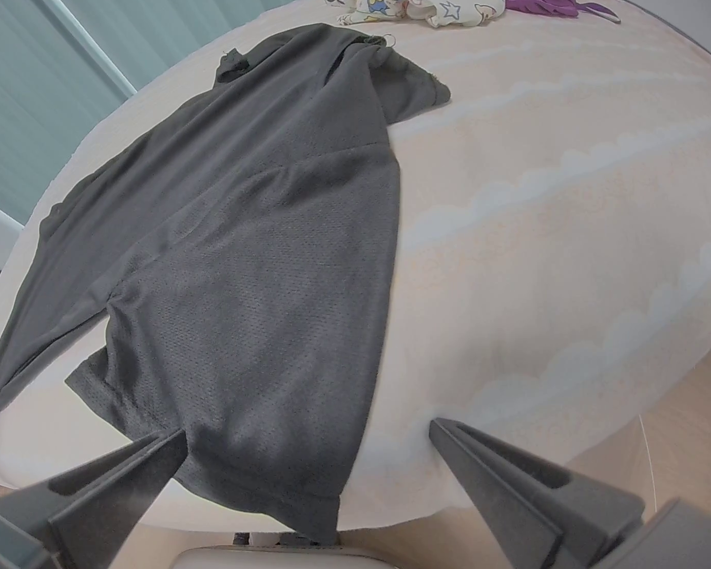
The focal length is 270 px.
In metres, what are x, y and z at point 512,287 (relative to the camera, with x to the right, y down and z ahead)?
(0.059, 0.001, 0.095)

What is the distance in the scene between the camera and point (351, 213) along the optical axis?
12.3cm

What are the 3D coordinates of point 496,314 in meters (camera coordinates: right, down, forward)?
(0.051, 0.010, 0.092)

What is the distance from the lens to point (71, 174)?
0.45 meters

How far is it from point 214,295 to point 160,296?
0.04m

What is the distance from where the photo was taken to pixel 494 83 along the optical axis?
0.528 feet

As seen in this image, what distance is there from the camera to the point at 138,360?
10.3 centimetres

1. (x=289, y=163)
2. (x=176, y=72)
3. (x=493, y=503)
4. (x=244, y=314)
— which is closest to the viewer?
(x=493, y=503)

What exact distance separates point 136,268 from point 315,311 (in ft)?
0.42

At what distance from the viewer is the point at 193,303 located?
0.11 m

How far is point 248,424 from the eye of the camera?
85 millimetres

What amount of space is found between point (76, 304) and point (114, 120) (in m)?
0.94

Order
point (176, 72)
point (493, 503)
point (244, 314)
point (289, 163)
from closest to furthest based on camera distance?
1. point (493, 503)
2. point (244, 314)
3. point (289, 163)
4. point (176, 72)

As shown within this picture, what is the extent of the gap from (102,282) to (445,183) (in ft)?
0.74

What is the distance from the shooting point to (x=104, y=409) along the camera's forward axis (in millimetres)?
89

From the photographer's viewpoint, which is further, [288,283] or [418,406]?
[288,283]

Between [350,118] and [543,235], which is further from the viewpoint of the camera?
[350,118]

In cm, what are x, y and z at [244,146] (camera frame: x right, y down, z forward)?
(-7.9, -10.5, 17.6)

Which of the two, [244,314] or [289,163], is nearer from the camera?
[244,314]

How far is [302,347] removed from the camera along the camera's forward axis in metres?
0.10

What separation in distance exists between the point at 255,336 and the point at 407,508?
8.7 centimetres

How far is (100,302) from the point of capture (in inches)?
5.04

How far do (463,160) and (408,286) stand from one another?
0.255 ft
